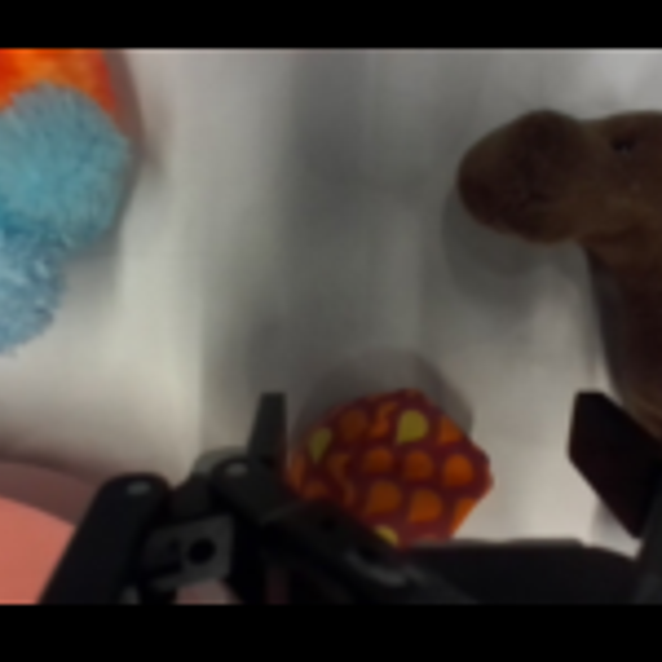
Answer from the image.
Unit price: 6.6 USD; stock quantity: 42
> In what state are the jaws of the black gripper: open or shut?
Open
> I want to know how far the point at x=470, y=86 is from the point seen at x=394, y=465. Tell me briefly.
About 14.2 cm.
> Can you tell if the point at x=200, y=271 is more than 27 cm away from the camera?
No.
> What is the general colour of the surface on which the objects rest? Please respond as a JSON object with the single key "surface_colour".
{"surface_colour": "white"}
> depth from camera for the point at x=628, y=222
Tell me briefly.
Close to 16.5 cm.
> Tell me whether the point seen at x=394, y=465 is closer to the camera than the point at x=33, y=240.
No.
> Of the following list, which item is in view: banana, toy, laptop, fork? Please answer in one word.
Toy
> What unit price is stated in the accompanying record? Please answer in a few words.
6.6 USD
